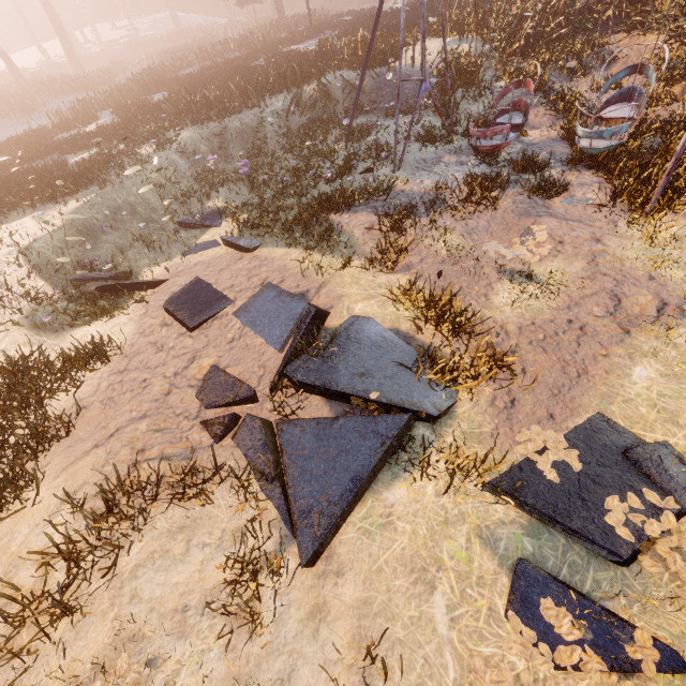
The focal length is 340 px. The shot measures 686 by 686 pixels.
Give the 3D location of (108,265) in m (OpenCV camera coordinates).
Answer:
(-5.94, -1.97, 8.70)

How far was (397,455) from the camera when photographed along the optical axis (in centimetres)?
430

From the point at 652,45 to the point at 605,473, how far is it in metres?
17.1

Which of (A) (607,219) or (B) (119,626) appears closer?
(B) (119,626)

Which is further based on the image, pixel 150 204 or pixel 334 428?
pixel 150 204

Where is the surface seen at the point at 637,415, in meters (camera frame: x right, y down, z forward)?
(3.48, 0.86, 4.05)

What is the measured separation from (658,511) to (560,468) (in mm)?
840

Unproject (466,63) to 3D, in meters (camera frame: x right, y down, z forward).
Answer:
(4.82, -10.87, 13.35)

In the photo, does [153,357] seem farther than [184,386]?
Yes

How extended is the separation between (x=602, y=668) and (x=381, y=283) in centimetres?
557

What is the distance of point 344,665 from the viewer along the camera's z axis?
308 cm

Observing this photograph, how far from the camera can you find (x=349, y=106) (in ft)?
48.1

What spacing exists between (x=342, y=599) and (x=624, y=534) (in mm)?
2772

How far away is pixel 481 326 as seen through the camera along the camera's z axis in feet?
16.5

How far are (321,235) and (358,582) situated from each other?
6714 millimetres

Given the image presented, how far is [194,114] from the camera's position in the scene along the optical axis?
1444cm

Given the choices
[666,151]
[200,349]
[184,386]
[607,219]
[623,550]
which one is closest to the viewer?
[623,550]

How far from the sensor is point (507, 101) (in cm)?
1153

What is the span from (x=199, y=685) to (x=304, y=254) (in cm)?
703

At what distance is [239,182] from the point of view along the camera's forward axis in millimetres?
11828

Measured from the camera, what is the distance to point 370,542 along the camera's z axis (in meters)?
3.72

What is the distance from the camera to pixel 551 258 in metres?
6.36

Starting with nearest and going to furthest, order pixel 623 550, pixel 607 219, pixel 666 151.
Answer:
pixel 623 550, pixel 607 219, pixel 666 151
